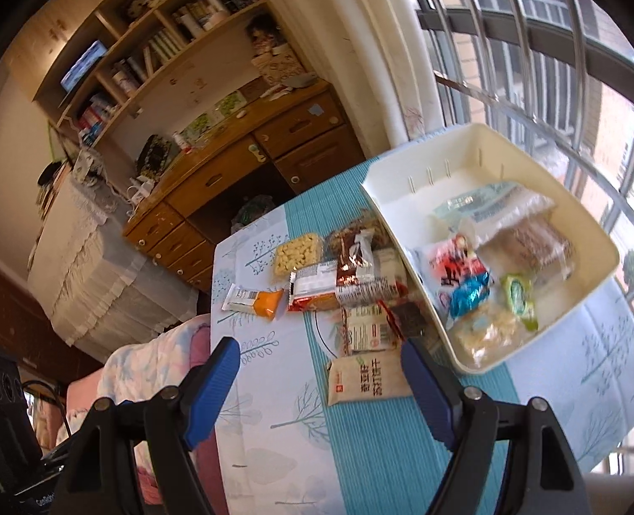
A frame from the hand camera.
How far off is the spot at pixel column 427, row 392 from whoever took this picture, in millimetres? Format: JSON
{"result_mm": 79}
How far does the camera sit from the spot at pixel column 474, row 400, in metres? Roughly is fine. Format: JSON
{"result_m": 0.06}
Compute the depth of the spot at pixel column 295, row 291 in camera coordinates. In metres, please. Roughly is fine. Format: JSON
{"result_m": 0.37}
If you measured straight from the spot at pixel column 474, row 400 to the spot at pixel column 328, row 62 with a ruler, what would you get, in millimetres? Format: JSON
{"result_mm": 577}
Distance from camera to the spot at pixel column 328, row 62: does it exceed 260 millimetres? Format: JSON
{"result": true}
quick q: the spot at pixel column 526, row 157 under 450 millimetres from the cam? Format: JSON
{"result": true}
